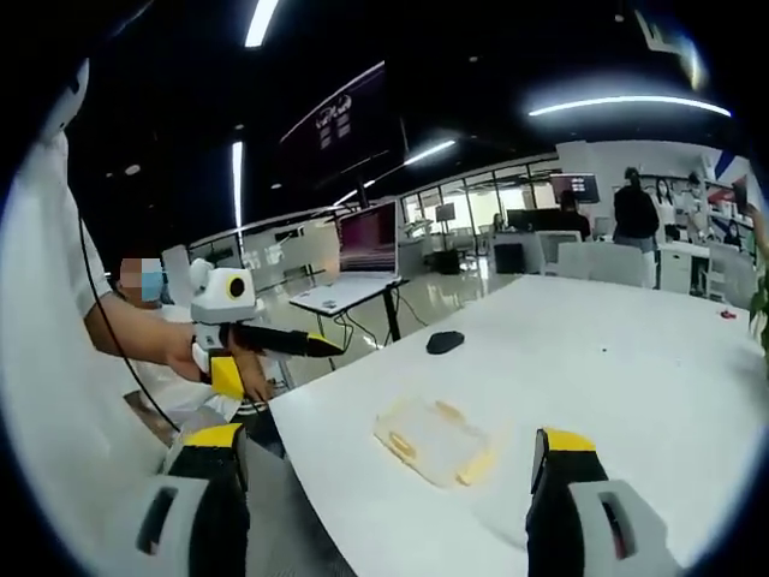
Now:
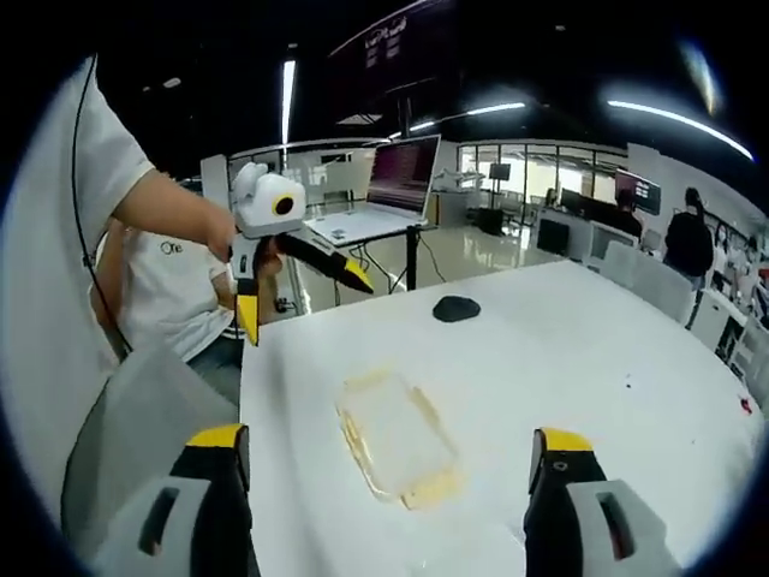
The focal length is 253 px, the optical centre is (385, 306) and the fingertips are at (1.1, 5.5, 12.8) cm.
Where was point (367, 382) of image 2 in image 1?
[395, 410]
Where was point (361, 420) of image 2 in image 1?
[400, 437]
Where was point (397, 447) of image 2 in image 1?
[437, 446]
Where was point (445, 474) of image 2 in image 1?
[483, 453]
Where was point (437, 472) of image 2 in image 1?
[477, 453]
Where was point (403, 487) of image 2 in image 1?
[455, 471]
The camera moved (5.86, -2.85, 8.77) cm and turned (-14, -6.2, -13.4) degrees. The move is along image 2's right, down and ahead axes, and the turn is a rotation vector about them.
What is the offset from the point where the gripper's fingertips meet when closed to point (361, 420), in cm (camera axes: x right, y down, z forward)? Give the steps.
Match in image 1: (400, 437)
Lens distortion: too large to triangulate
Estimated depth ≈ 30.0 cm
Right of the camera ≈ -3.2 cm
Down from the camera ≈ 14.5 cm
From the fingertips = (right, down, depth) − fingertips = (-3.2, 14.5, 30.0) − (1.1, 5.5, 12.8) = (-4.3, 9.0, 17.2) cm
Would closing now pinch that exact spot? no
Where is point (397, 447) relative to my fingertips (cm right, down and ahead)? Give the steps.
Match in image 1: (437, 446)
Lens distortion: too large to triangulate
Estimated depth ≈ 26.4 cm
Right of the camera ≈ 1.3 cm
Down from the camera ≈ 16.5 cm
From the fingertips = (right, down, depth) − fingertips = (1.3, 16.5, 26.4) − (1.1, 5.5, 12.8) = (0.2, 11.0, 13.6) cm
Would closing now pinch that exact spot? no
